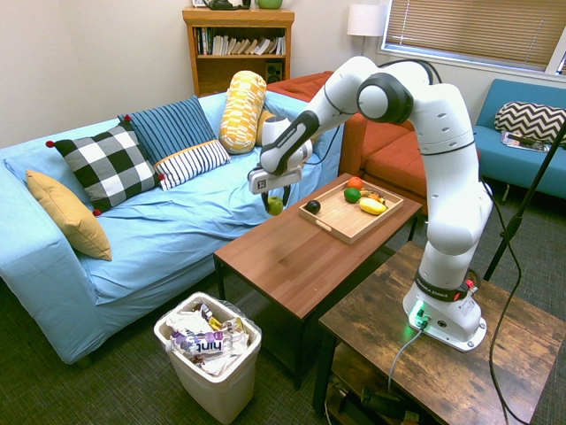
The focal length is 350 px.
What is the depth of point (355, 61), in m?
0.825
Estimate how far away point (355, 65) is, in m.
0.819
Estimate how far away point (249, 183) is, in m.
1.199
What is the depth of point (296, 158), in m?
1.056
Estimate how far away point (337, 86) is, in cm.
85.3
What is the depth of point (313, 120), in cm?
90.7
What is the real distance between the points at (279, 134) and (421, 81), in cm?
45.5
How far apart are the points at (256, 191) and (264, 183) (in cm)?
3.9
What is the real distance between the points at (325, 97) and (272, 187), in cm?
42.3
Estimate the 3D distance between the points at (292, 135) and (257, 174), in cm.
26.7
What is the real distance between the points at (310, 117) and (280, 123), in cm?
20.2
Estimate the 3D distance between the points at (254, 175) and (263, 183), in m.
0.048
